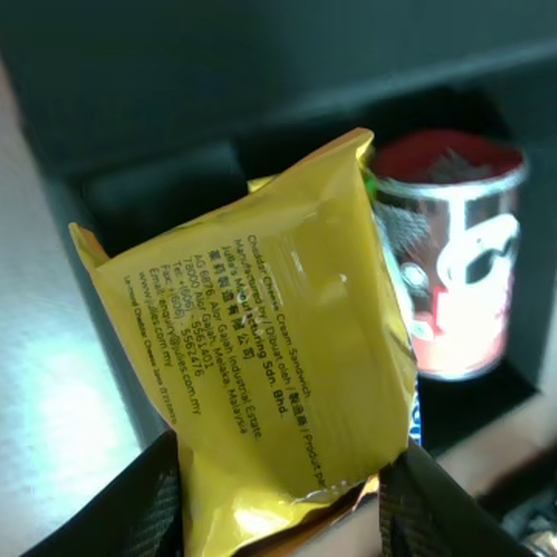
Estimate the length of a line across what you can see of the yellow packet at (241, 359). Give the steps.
Physical span: about 4.5 cm
Endpoints: (145, 391), (398, 308)
Span in the image = sqrt((398 - 145)^2 + (391 - 308)^2) = 266 px
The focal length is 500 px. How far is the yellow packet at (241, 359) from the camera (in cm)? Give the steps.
Depth = focal length * physical span / span in the image = 500 * 4.5 / 266 = 8.5 cm
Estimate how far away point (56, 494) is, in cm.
23.7
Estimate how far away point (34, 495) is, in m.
0.23
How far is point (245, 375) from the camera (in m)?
0.08
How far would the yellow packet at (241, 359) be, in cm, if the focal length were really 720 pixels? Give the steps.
Depth = focal length * physical span / span in the image = 720 * 4.5 / 266 = 12.2 cm
